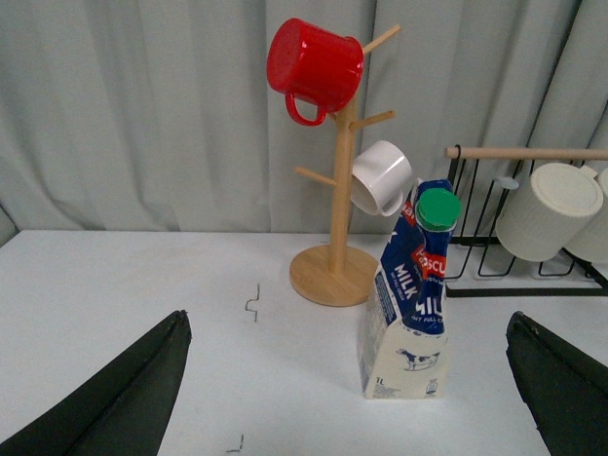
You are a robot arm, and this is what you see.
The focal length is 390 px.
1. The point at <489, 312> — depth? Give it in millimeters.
Around 484 mm.
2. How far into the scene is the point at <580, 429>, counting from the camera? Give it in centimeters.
Around 7.6 cm.
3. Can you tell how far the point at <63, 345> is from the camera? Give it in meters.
Around 0.432 m.
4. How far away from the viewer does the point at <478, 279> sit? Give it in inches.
Around 20.9 in.
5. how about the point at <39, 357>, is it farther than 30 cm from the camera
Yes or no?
Yes.
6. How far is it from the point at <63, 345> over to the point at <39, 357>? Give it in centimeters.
Around 2.4 cm.
